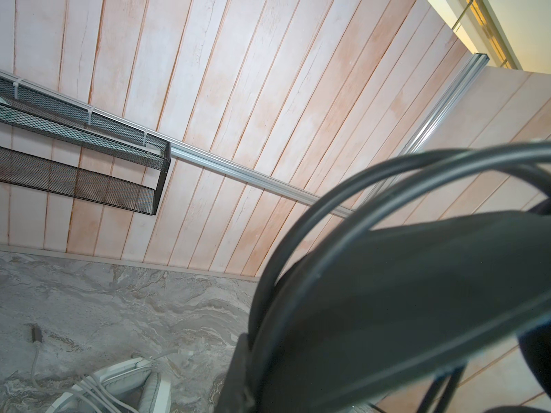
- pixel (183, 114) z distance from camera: 55.8 centimetres
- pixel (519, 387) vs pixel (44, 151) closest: pixel (44, 151)
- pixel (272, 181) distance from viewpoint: 71.5 centimetres
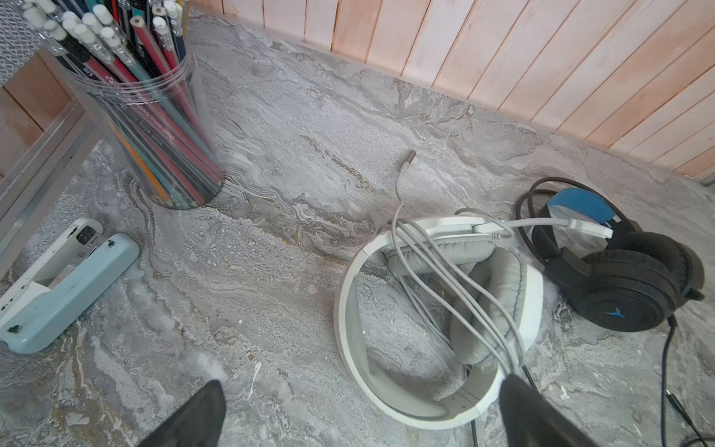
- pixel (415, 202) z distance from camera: 39.5 centimetres
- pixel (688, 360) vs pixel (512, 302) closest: pixel (512, 302)
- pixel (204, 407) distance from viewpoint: 8.2 centimetres
